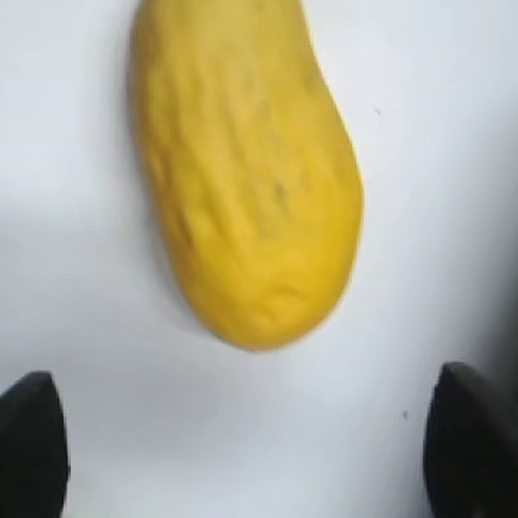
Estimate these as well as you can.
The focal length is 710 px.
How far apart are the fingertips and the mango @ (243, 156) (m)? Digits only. 0.081
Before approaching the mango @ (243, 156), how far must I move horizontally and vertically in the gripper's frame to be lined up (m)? 0.001 to the left; 0.028 up
